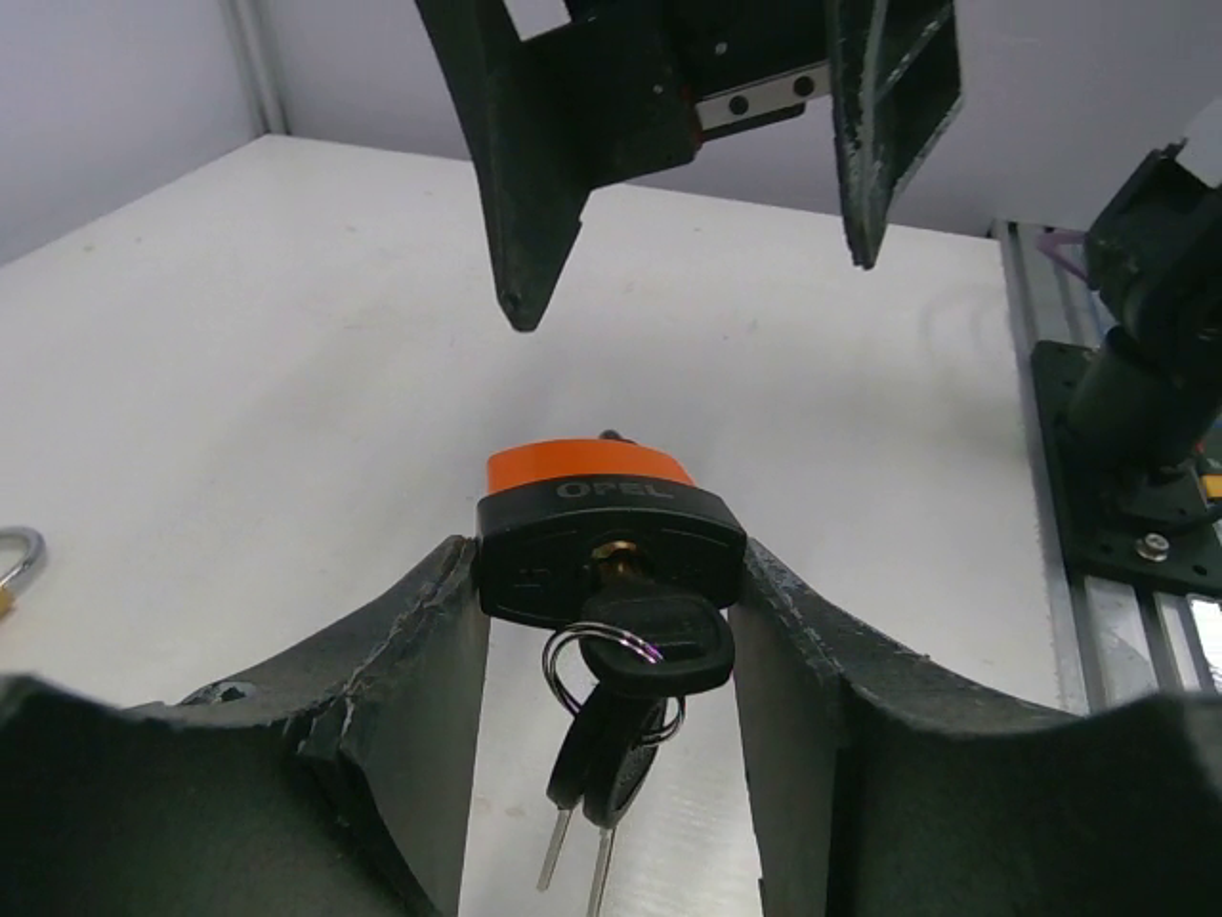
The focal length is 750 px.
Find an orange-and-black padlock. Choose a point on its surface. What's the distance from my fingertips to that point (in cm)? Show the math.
Where the fingertips would meet: at (612, 557), depth: about 14.9 cm
Orange-and-black padlock: at (608, 516), depth: about 12.2 cm
Forward = object depth - fingertip depth = 12.2 - 14.9 = -2.7 cm
Right of the fingertips: about -0.1 cm
Down from the fingertips: about -1.0 cm
Distance = sqrt(forward^2 + right^2 + down^2) = sqrt((-2.7)^2 + (-0.1)^2 + (-1.0)^2) = 2.9 cm
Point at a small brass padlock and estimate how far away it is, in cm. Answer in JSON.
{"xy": [31, 554], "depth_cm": 33.0}
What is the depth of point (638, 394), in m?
0.440
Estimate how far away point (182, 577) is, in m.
0.331
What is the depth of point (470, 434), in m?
0.410
